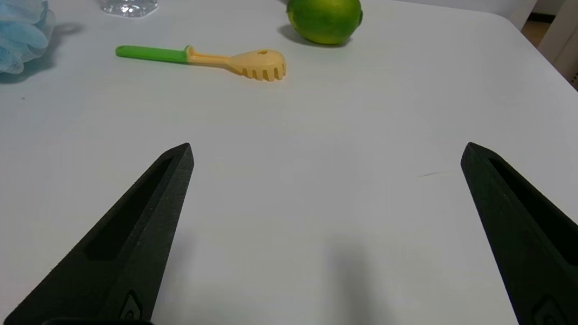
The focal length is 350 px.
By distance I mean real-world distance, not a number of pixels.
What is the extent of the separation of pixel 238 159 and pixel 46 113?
0.526ft

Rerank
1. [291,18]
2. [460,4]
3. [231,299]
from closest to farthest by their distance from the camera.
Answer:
[231,299] → [291,18] → [460,4]

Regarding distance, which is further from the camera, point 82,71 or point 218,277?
point 82,71

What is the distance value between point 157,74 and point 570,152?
39.1cm

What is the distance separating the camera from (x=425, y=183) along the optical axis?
0.26m

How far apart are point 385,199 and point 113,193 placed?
0.18 m

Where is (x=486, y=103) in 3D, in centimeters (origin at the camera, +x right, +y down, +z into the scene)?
(20.7, -6.2, 36.5)

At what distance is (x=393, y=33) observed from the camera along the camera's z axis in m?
0.49

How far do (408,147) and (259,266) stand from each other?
0.553 feet

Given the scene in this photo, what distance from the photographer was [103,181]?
0.23 metres

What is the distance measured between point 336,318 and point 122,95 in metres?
0.26

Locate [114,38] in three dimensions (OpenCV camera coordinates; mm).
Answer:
(-196, -139, 401)

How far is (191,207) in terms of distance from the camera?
0.22 m

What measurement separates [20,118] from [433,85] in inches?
15.23

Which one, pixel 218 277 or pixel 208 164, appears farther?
pixel 208 164

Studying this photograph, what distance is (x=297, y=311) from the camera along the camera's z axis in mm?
174

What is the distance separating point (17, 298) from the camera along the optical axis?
0.17 m

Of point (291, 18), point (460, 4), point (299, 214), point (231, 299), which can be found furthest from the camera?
point (460, 4)

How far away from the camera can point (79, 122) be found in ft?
0.91

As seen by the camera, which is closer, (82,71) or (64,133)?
(64,133)

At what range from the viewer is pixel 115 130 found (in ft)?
0.90

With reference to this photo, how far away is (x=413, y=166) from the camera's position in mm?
273

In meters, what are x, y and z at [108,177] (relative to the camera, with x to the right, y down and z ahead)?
(-0.120, 0.010, 0.234)
